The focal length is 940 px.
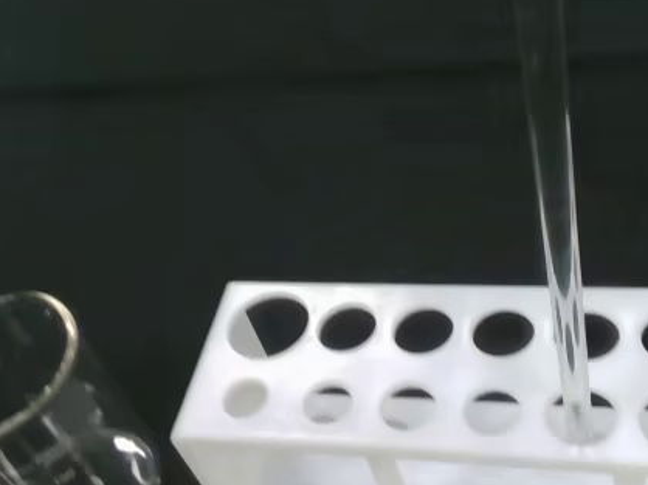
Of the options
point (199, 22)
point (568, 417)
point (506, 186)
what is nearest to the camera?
point (568, 417)

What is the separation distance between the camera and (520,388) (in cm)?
31.3

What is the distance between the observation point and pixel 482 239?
477 millimetres

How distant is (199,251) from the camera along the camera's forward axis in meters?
0.52

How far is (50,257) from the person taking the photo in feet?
1.79

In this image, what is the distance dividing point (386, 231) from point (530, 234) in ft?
0.25

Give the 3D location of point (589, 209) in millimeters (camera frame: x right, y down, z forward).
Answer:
(135, -17, 474)

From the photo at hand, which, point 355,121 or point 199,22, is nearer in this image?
point 355,121

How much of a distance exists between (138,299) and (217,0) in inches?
10.98

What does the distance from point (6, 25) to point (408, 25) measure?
31.7cm

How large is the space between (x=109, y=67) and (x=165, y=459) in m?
0.33

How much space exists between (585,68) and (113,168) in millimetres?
289

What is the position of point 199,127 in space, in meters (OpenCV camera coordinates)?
(-0.077, -0.071, 0.595)

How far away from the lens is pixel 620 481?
0.30m

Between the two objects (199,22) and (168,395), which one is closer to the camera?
(168,395)

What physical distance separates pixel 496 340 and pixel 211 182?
0.21 meters

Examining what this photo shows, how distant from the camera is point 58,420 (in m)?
0.36

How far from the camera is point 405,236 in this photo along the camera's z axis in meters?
0.49

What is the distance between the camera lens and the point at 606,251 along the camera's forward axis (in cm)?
45.2

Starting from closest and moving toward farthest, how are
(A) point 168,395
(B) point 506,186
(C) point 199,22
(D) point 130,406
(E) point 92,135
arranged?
1. (D) point 130,406
2. (A) point 168,395
3. (B) point 506,186
4. (E) point 92,135
5. (C) point 199,22

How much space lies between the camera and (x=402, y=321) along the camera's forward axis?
35.3 cm

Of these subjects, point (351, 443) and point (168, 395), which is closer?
point (351, 443)

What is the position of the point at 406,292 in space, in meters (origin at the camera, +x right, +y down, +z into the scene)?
(0.031, 0.019, 0.354)
